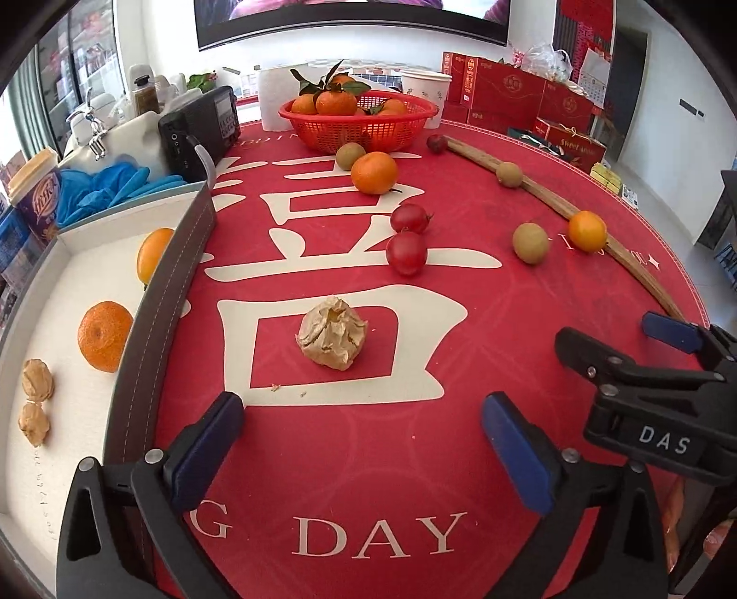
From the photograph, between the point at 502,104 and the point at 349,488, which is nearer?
the point at 349,488

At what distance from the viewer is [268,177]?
0.765 feet

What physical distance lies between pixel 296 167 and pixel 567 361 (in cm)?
26.7

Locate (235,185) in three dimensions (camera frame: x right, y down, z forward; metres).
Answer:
(-0.119, -0.122, 0.229)

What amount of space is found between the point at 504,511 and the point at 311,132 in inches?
12.29

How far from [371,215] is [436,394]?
0.431 feet

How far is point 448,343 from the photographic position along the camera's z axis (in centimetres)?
13.1

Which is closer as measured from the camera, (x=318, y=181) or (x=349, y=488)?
(x=349, y=488)

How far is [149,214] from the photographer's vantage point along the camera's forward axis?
0.174m

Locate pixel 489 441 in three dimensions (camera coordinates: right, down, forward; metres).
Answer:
(0.054, 0.054, 0.103)

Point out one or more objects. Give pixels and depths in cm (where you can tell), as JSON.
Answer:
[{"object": "black radio", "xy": [201, 132], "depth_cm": 20.9}, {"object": "papery husked fruit", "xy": [332, 339], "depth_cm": 10.4}, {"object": "yellow-orange fruit", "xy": [586, 231], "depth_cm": 15.9}, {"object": "white tray", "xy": [55, 258]}]

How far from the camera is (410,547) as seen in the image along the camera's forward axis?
0.079m

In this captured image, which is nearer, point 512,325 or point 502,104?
point 512,325

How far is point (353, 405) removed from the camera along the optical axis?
0.376ft

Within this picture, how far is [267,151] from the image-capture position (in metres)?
0.276

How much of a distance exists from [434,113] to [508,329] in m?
0.227

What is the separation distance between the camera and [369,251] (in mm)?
169

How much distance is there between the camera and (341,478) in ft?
0.316
